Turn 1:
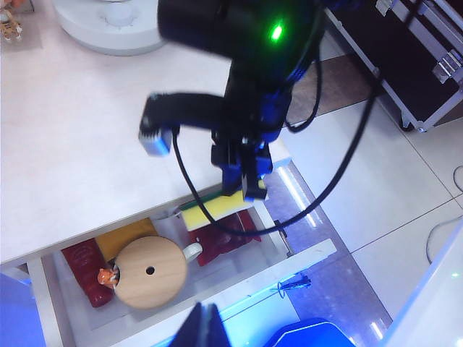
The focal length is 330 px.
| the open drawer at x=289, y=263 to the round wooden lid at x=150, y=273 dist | 0.200 m |
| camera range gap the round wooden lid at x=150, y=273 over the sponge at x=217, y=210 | 0.084 m |
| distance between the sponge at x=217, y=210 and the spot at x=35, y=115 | 0.293 m |
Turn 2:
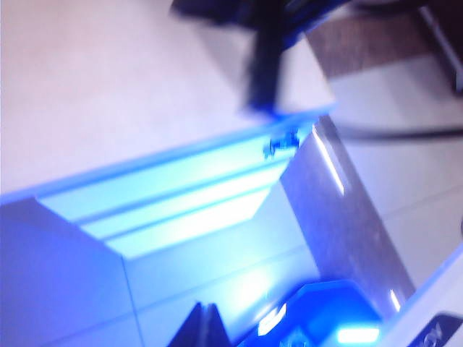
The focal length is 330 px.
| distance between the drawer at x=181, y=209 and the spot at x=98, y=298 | 0.514 m |
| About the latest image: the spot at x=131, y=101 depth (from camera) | 0.431 m |
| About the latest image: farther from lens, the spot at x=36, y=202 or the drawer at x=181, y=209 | the spot at x=36, y=202 |
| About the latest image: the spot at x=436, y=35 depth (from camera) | 1.465 m |
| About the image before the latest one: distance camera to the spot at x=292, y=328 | 1.048 m |
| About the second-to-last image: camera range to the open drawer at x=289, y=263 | 0.475 m |
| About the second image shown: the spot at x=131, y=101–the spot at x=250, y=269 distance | 0.801 m |
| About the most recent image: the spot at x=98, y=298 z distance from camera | 1.016 m |
